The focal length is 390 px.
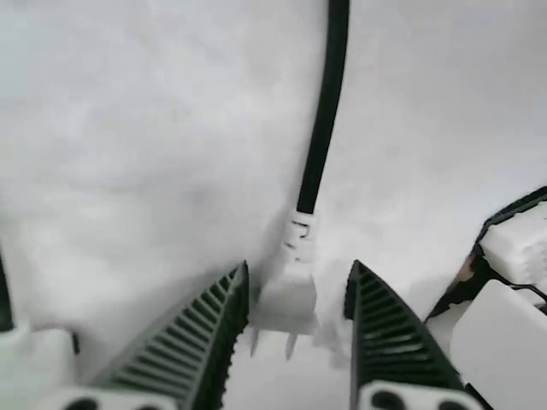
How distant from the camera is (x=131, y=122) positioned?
0.309 ft

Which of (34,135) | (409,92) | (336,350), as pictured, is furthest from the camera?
(336,350)

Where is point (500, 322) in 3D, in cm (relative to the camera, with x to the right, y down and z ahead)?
(9.7, 5.0, 16.0)

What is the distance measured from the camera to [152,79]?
9.1 centimetres

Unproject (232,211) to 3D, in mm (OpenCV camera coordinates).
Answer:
(-10, 3, 121)

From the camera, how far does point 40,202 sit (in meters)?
0.095

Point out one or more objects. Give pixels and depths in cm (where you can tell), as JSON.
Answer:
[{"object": "black cable", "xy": [323, 110]}, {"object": "white two-prong plug", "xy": [287, 300], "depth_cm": 12.8}]

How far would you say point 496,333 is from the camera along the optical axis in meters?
0.161

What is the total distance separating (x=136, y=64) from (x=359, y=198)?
0.086m

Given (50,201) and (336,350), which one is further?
(336,350)

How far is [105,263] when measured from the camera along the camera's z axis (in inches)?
4.37

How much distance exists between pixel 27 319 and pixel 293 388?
0.424 ft

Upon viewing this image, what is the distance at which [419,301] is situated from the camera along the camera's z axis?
0.621 feet

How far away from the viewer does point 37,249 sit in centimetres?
10.0

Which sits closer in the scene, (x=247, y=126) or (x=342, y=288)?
(x=247, y=126)

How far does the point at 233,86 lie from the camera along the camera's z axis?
10.0 centimetres

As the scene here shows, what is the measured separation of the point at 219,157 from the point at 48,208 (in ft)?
0.147

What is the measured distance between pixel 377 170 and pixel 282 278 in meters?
0.050
